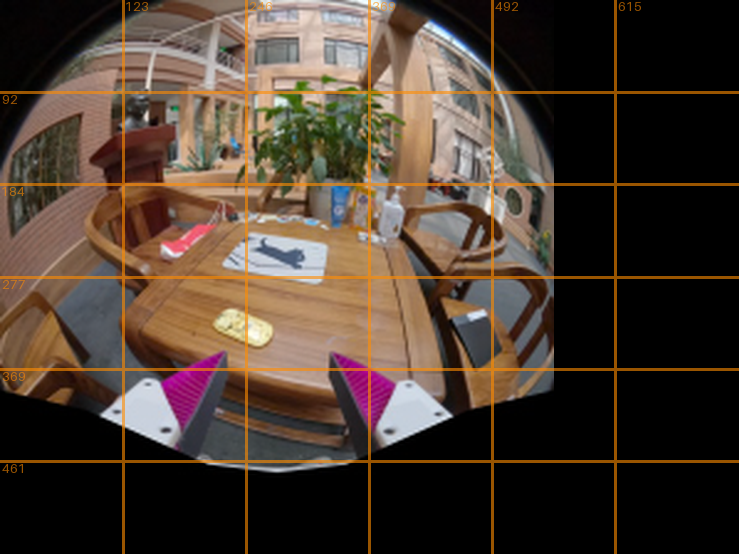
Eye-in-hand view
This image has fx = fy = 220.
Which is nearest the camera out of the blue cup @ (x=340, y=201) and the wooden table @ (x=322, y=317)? The nearer one is the wooden table.
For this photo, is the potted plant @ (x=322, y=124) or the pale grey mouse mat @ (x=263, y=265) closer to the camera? The pale grey mouse mat, it seems.
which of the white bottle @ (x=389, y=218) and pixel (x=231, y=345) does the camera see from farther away It would be the white bottle @ (x=389, y=218).
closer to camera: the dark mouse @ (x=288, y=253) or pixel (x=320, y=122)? The dark mouse @ (x=288, y=253) is closer.
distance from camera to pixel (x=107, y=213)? It's about 31.2 inches away.
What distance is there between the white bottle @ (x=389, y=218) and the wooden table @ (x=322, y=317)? They're about 19.8 inches apart.
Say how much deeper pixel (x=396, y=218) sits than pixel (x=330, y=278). It's 6.0 inches deeper.
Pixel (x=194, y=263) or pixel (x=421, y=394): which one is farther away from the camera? My answer is pixel (x=194, y=263).
